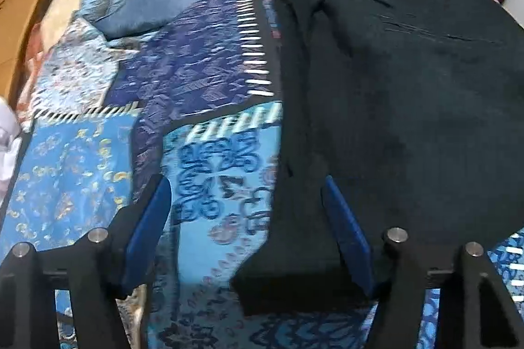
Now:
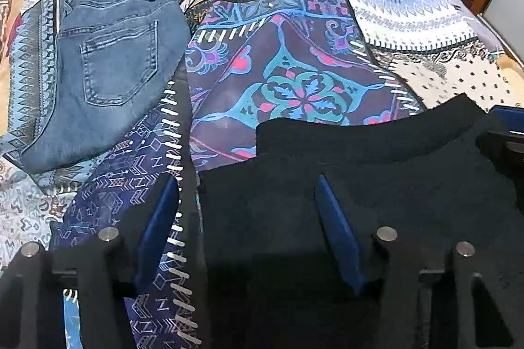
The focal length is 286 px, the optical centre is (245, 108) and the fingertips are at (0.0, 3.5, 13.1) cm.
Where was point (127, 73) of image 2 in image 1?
out of view
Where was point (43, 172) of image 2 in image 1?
[111, 39]
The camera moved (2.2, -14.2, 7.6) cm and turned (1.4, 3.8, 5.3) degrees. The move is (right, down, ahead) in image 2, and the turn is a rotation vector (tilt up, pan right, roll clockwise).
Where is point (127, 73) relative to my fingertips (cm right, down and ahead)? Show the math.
Match in image 1: out of view, so can't triangulate
Depth ≈ 32.4 cm
Right of the camera ≈ -14.4 cm
Down from the camera ≈ -4.2 cm
Offset = (right, down, depth) - fingertips = (-14.4, -4.2, 32.4) - (0.0, 3.5, 13.1) = (-14.4, -7.7, 19.3) cm
Between the fingers? no
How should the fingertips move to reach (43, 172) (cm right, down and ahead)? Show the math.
Match in image 1: (111, 39)
Lens distortion: too large to triangulate
Depth ≈ 25.7 cm
Right of the camera ≈ -22.8 cm
Down from the camera ≈ 7.2 cm
Offset = (right, down, depth) - fingertips = (-22.8, 7.2, 25.7) - (0.0, 3.5, 13.1) = (-22.8, 3.7, 12.6) cm
Between the fingers? no
